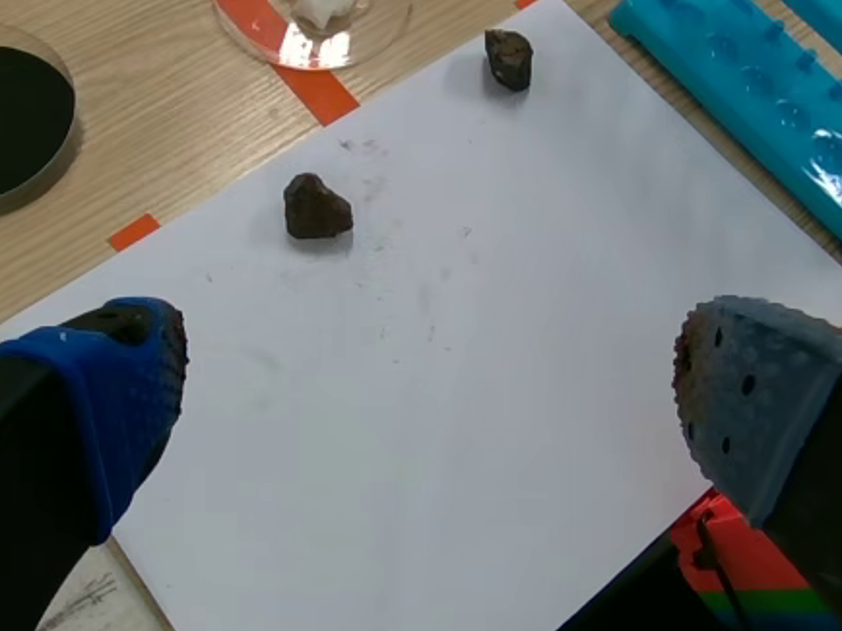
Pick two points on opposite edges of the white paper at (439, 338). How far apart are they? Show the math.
Actual size ≈ 21.1 cm
Edge pixels: (308, 140), (604, 585)
Apparent size = √((604 − 308)² + (585 − 140)²) = 534 px
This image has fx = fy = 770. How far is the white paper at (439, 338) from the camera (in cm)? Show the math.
Depth = focal length × actual size ÷ apparent size = 770 × 21.1 ÷ 534 = 30.4 cm
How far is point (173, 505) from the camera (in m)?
0.27
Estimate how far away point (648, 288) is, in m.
0.31
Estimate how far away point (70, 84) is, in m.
0.33
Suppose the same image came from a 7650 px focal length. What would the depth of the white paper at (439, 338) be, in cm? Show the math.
Depth = focal length × actual size ÷ apparent size = 7650 × 21.1 ÷ 534 = 302.3 cm
